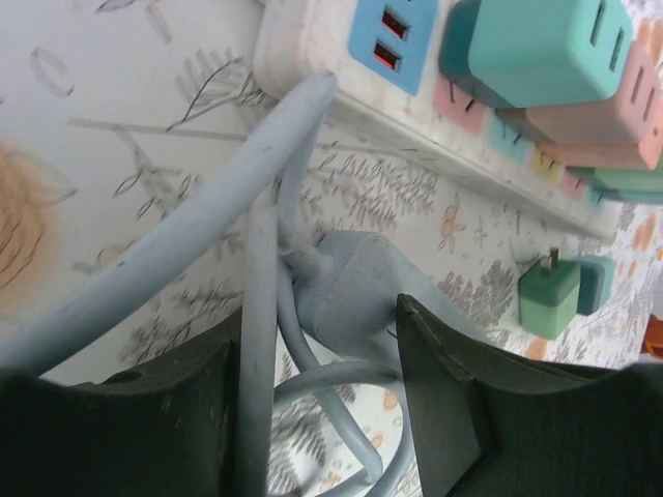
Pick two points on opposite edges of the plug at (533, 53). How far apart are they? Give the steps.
Real size ≈ 4.9 cm
Opposite edges: (468, 53), (627, 53)
Size in the image = 627 - 468 = 159 px
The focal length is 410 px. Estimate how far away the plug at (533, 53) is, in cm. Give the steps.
Depth = focal length · real size / size in the image = 410 · 4.9 / 159 = 12.6 cm
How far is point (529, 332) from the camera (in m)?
0.296
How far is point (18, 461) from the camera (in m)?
0.035
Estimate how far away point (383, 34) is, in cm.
12.2
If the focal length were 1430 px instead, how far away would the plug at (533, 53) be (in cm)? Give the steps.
Depth = focal length · real size / size in the image = 1430 · 4.9 / 159 = 44.1 cm
